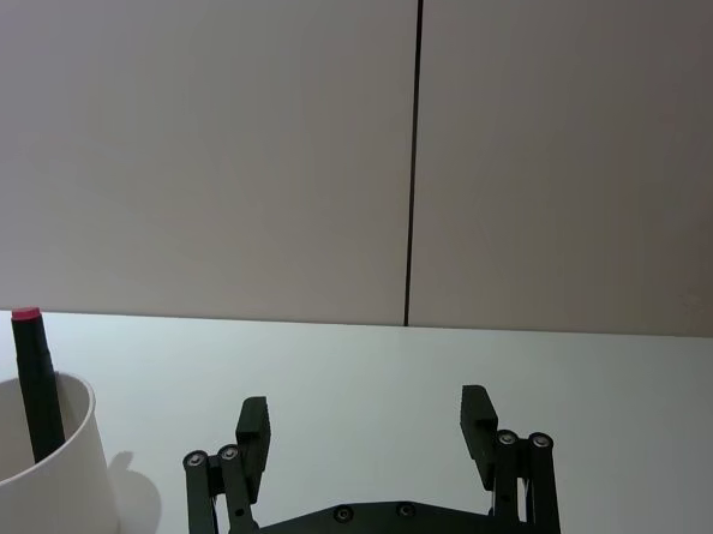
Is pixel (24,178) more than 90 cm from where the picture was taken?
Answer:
No.
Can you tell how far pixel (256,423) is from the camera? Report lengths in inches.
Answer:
It's roughly 6.1 in from the lens.
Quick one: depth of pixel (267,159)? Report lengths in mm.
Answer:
Looks like 453 mm.
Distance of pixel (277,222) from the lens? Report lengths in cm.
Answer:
The camera is 48.7 cm from pixel (277,222).
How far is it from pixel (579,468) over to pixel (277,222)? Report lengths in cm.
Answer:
That's roughly 35.2 cm.
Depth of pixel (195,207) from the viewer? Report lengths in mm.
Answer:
The camera is 487 mm from pixel (195,207).
